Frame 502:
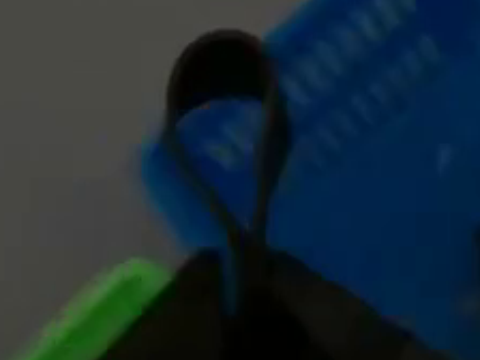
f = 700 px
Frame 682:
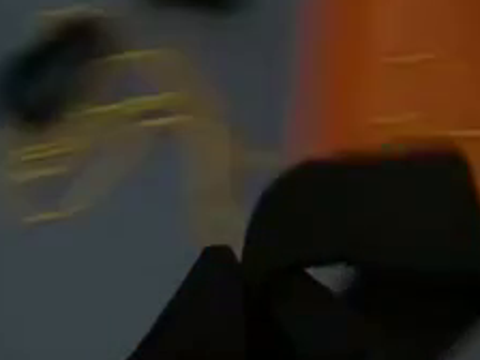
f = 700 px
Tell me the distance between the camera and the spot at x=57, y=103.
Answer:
~29.5 centimeters
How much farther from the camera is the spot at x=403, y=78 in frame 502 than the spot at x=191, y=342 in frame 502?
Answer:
~15.3 centimeters
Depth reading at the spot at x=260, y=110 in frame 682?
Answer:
~28.5 centimeters
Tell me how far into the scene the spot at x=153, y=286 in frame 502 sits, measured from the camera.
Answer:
~17.9 centimeters
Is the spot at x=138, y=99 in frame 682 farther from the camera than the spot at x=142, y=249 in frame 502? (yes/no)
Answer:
Yes
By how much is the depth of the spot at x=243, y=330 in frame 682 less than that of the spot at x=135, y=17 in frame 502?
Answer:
22.7 centimeters
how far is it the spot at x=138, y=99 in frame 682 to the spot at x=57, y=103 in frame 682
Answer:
~3.6 centimeters
